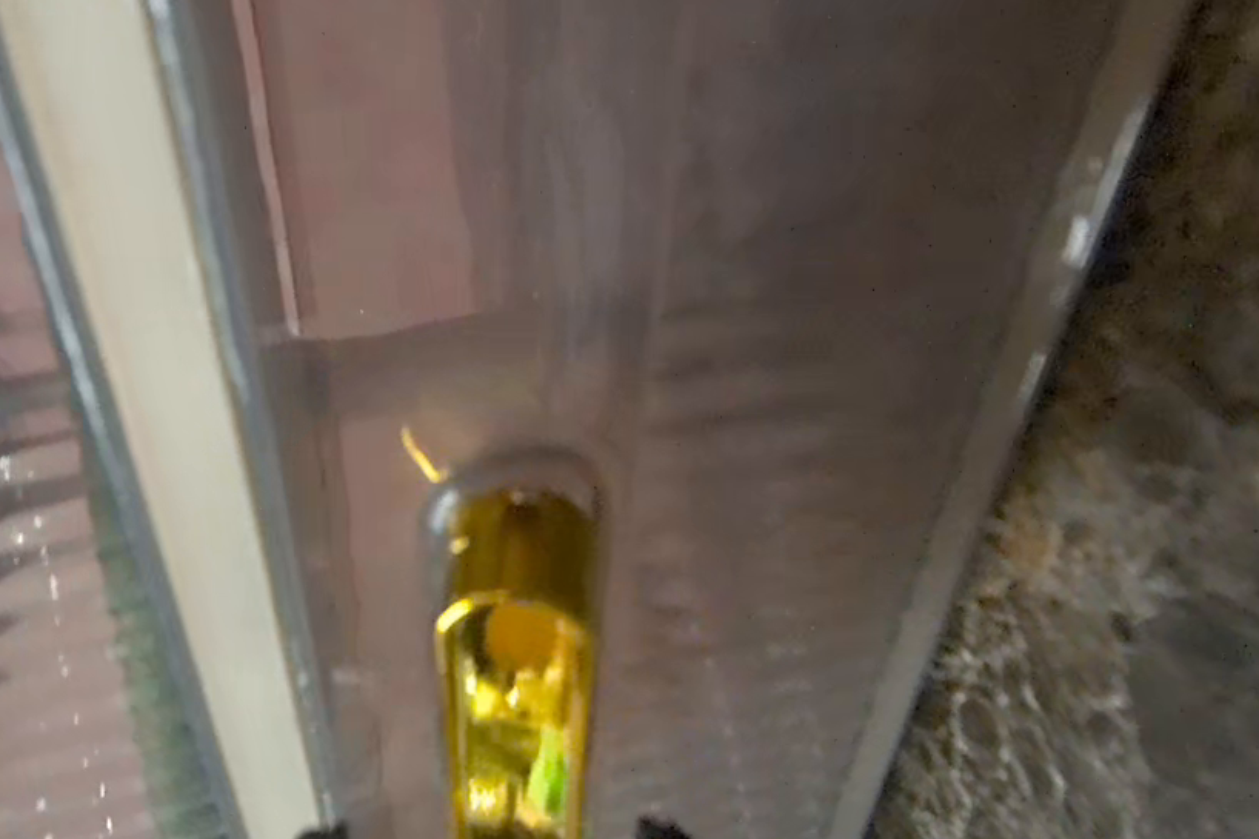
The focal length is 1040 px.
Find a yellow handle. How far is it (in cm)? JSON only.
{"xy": [516, 705], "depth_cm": 8.2}
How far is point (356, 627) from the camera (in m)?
0.090
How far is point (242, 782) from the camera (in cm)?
10.2
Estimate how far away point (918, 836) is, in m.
0.149
